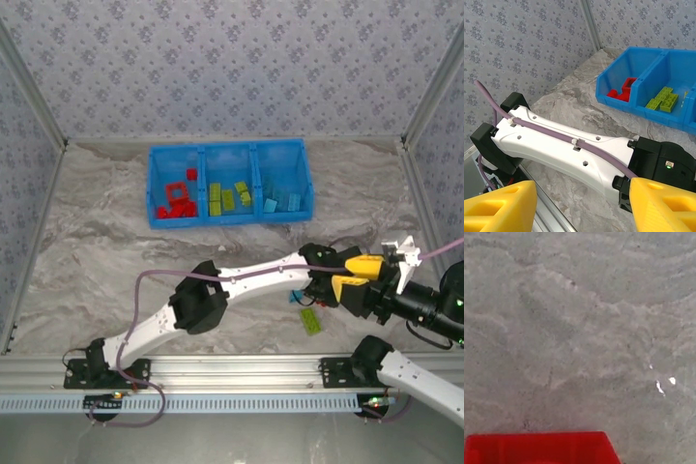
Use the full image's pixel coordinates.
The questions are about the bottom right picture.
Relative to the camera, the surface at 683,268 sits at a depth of 100 mm.
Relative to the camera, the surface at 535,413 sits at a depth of 97 mm.
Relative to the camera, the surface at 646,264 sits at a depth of 97 mm.
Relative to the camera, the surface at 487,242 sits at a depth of 88 mm.
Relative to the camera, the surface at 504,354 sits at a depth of 93 mm.
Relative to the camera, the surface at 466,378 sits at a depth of 92 mm.
